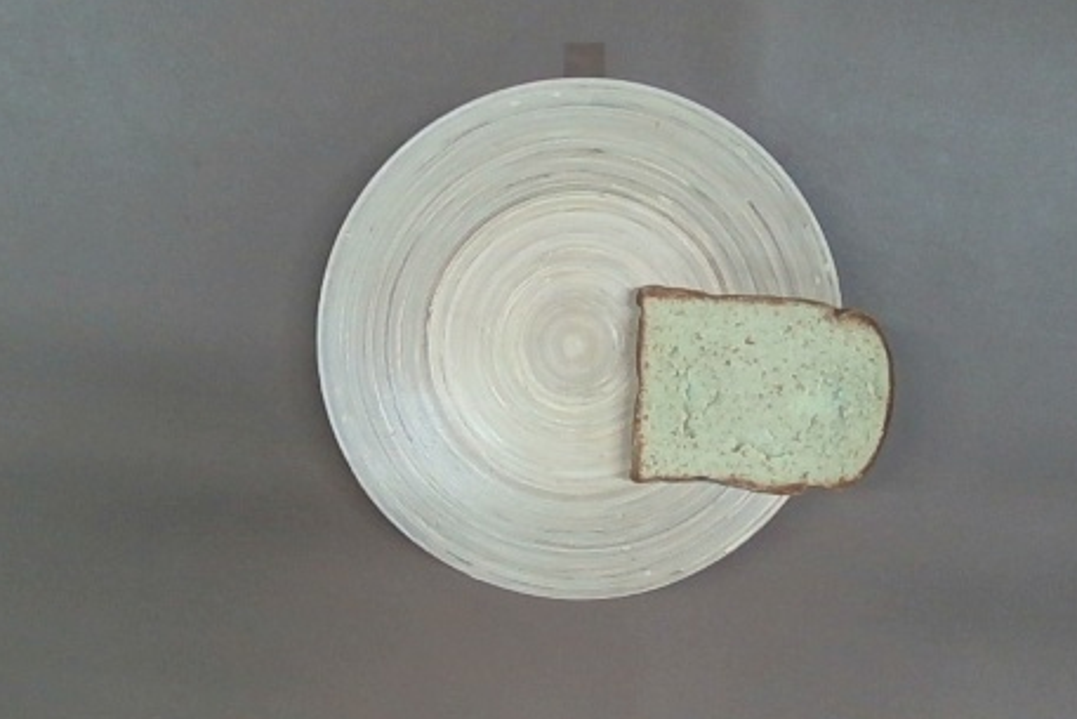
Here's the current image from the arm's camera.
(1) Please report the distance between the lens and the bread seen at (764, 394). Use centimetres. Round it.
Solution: 52 centimetres
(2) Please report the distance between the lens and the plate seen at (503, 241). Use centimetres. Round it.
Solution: 54 centimetres
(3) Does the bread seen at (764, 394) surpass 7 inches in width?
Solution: no
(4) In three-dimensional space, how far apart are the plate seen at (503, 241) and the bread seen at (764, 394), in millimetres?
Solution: 177 millimetres
